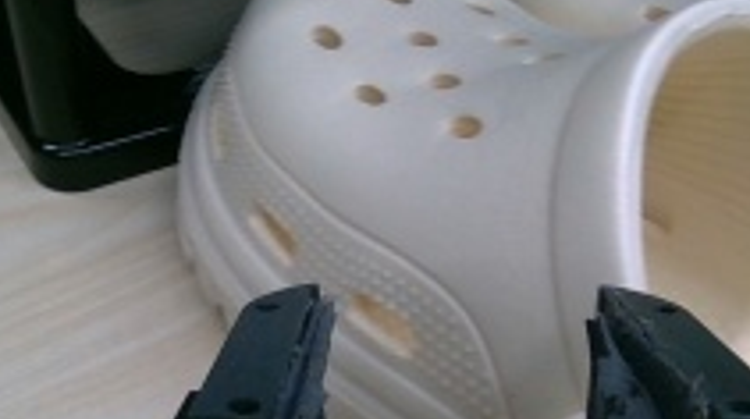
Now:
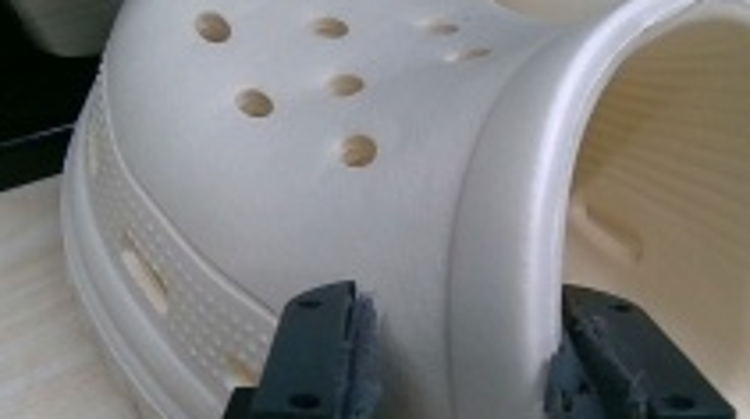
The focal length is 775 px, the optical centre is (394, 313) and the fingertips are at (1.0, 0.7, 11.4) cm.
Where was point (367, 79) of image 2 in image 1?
[462, 77]
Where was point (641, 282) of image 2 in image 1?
[669, 250]
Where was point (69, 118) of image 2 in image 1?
[166, 122]
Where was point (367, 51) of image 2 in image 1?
[458, 57]
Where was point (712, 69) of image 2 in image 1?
[731, 71]
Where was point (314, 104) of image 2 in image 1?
[421, 95]
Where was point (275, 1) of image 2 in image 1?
[375, 18]
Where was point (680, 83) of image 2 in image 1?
[703, 84]
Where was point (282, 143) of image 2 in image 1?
[398, 124]
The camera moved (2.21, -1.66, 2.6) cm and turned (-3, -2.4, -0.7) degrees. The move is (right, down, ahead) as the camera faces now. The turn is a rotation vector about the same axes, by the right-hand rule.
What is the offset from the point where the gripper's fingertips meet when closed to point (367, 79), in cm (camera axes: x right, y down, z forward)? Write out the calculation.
In image 1: (462, 77)
Lens distortion: small
With the camera's turn undone = (462, 77) rotated by (3, 2.4, 0.7) degrees = (500, 32)
Disparity in x = 500 - 367 = 133 px
Pixels from centre = 500 - 394 = 106 px
Depth = (focal length * move right - pixels from centre * move ahead) / disparity = (775 * 2.21 - 106 * 2.6) / 133 = (1712.75 - 275.6) / 133 = 1437.15 / 133 = 10.8 cm
Right of the camera = (x - centre x) * depth / focal length = (367 - 394) * 10.8 / 775 = -0.4 cm
Down from the camera = (y - centre y) * depth / focal length = (79 - 313) * 10.8 / 775 = -3.3 cm
From the fingertips = (right, down, depth) - fingertips = (-0.4, -3.3, 10.8) - (1.0, 0.7, 11.4) = (-1.4, -4.0, -0.6) cm
Would the fingertips close on that exact spot? no
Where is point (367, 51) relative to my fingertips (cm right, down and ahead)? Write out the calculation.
In image 1: (458, 57)
Lens distortion: small
With the camera's turn undone = (458, 57) rotated by (3, 2.4, 0.7) degrees = (496, 11)
Disparity in x = 496 - 367 = 129 px
Pixels from centre = 496 - 394 = 102 px
Depth = (focal length * move right - pixels from centre * move ahead) / disparity = (775 * 2.21 - 102 * 2.6) / 129 = (1712.75 - 265.2) / 129 = 1447.55 / 129 = 11.2 cm
Right of the camera = (x - centre x) * depth / focal length = (367 - 394) * 11.2 / 775 = -0.4 cm
Down from the camera = (y - centre y) * depth / focal length = (51 - 313) * 11.2 / 775 = -3.8 cm
From the fingertips = (right, down, depth) - fingertips = (-0.4, -3.8, 11.2) - (1.0, 0.7, 11.4) = (-1.4, -4.5, -0.2) cm
Would the fingertips close on that exact spot? no
